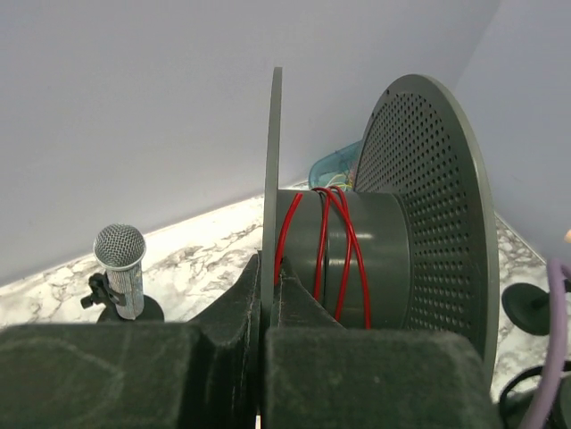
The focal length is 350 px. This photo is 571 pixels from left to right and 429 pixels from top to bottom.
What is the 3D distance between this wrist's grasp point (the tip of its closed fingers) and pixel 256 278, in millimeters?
37

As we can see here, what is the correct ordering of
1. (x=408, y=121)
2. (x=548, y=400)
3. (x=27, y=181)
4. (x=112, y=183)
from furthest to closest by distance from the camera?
1. (x=112, y=183)
2. (x=27, y=181)
3. (x=548, y=400)
4. (x=408, y=121)

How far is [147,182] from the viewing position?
64.9cm

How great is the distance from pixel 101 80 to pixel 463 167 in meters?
0.50

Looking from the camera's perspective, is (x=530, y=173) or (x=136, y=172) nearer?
(x=136, y=172)

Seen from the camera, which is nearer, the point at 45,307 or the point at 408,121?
the point at 408,121

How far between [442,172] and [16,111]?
534mm

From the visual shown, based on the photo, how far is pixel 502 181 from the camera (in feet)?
2.82

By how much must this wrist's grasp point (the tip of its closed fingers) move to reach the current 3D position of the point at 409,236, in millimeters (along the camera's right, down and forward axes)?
(63, -10, 15)

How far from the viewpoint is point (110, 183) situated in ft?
2.00

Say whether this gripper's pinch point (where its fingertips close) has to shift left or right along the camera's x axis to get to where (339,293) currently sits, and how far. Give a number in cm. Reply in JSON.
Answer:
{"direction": "right", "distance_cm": 3.0}

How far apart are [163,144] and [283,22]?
10.95 inches

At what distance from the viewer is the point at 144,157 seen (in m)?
0.60

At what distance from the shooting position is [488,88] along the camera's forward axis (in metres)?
0.81

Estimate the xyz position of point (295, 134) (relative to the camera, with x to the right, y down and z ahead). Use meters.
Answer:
(0.017, -0.178, 0.741)

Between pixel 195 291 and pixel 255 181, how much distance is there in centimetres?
27.6

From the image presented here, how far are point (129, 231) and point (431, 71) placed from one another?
29.05 inches

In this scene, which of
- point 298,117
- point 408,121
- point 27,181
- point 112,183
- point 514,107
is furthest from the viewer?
point 514,107

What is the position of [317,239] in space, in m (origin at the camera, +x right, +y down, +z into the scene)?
(0.013, 0.010, 0.160)

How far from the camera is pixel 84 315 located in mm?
630

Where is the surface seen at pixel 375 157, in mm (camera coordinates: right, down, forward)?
(54, -38, 216)

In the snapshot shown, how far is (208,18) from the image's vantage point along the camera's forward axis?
47.9cm

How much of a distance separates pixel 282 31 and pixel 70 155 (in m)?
0.38

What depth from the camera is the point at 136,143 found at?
1.881 ft

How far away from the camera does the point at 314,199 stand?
17.3 centimetres

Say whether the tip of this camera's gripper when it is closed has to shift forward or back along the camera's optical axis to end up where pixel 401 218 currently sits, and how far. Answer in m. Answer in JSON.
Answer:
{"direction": "forward", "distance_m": 0.022}
